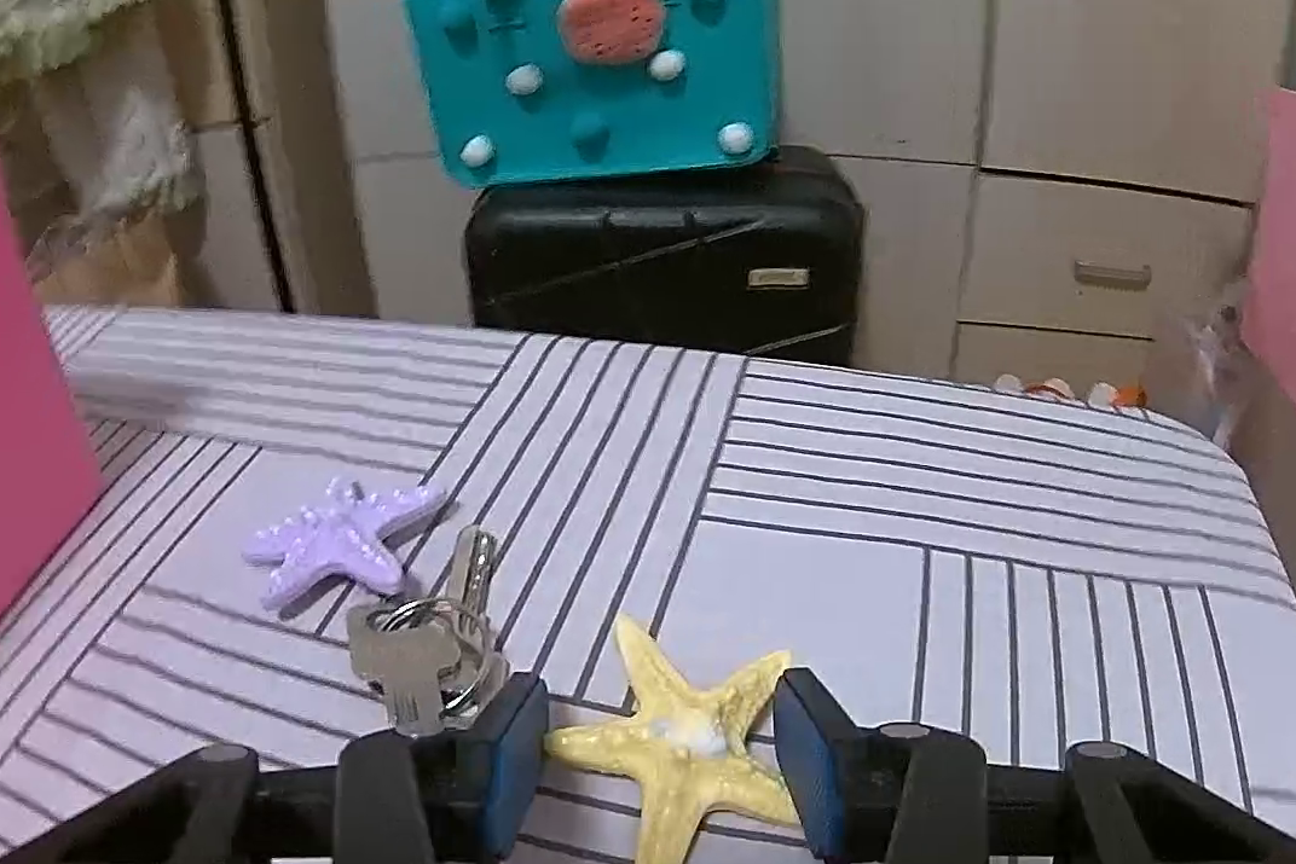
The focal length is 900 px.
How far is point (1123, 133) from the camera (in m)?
0.82
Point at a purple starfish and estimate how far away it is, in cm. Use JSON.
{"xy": [336, 537], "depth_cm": 19.9}
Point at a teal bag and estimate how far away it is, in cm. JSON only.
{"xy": [624, 52], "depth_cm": 67.1}
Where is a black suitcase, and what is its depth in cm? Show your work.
Pixel: (705, 259)
Endpoints: (471, 218), (860, 260)
Span in the image = sqrt((860 - 471)**2 + (260 - 218)**2) = 391 px
Actual span ~ 34.4 cm
Depth = focal length * actual span / span in the image = 900 * 34.4 / 391 = 79.2 cm
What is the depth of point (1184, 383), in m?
0.90
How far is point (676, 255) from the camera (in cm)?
74.9
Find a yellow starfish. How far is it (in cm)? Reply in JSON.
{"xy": [684, 751], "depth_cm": 14.6}
